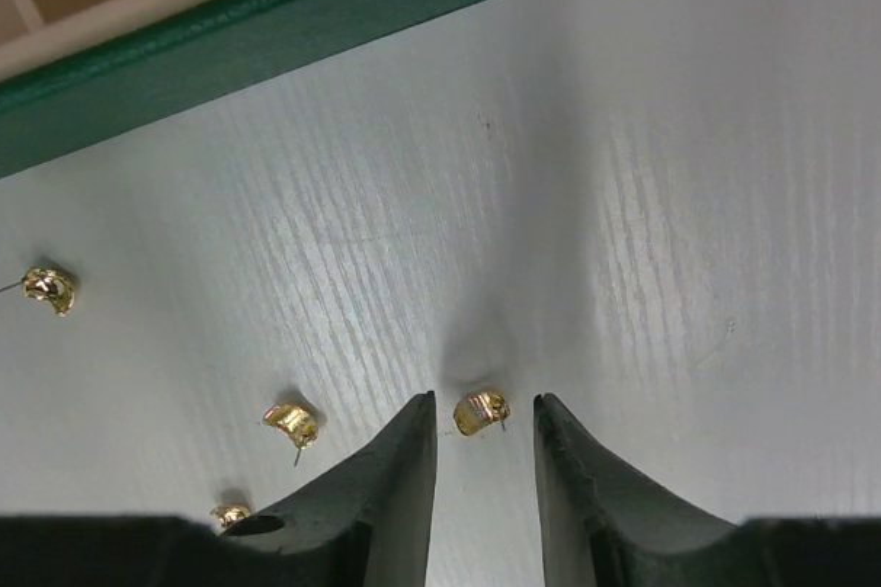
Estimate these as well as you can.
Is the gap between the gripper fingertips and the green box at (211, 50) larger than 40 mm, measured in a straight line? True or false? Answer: true
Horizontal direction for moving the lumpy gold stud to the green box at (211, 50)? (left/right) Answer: left
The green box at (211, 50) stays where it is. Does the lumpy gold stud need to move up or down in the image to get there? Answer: up
